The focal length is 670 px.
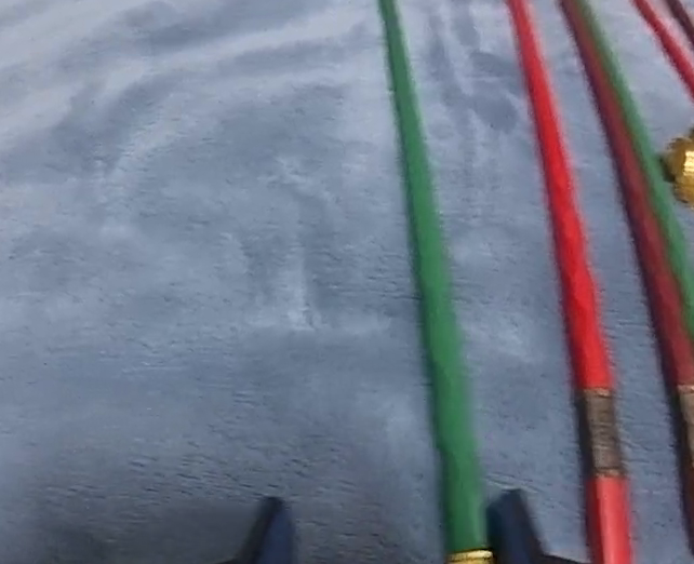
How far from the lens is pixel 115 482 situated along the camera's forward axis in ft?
0.405

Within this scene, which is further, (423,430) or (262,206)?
(262,206)

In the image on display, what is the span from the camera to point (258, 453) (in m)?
0.129

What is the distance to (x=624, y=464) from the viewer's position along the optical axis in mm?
131

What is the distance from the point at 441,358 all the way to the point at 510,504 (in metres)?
0.040

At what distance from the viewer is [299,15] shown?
20.8cm

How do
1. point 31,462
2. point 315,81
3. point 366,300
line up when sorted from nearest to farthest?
point 31,462, point 366,300, point 315,81

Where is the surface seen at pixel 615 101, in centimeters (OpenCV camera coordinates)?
(8.3, -5.8, 19.1)

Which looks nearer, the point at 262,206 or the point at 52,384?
the point at 52,384

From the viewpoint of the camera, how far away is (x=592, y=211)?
16.8 cm

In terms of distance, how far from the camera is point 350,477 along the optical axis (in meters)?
0.127

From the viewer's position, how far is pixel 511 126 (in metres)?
0.183

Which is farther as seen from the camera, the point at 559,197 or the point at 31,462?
the point at 559,197

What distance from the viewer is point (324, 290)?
150 mm

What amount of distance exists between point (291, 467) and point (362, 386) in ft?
0.076

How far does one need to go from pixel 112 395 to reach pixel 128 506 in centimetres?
2.4

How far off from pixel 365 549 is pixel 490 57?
15.3 centimetres

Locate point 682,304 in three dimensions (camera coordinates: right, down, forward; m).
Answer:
(0.083, 0.004, 0.150)

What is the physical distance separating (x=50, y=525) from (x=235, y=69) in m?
0.136

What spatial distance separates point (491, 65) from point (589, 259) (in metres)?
0.076

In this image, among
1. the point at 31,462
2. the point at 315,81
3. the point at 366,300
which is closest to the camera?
the point at 31,462

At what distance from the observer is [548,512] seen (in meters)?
0.124

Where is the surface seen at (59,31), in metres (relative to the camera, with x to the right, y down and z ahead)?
(-0.099, -0.087, 0.203)
